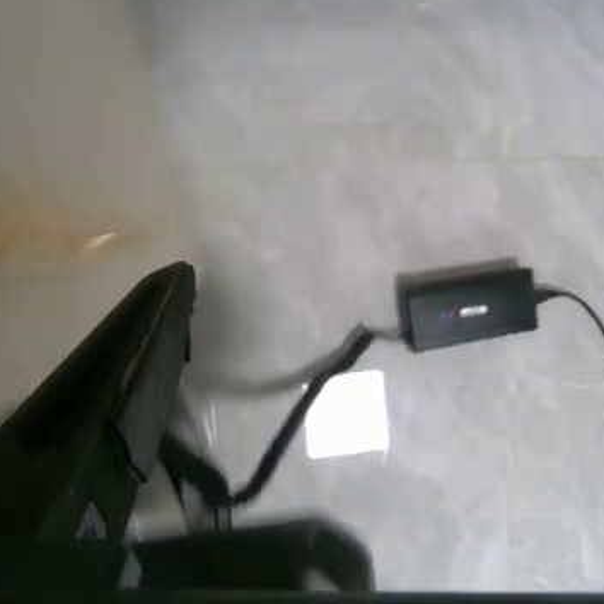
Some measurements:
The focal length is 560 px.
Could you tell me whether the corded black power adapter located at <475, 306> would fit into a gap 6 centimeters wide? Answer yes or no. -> no
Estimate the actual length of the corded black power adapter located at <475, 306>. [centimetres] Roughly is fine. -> 20 centimeters
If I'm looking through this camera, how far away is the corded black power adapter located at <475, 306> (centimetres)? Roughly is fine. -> 82 centimeters
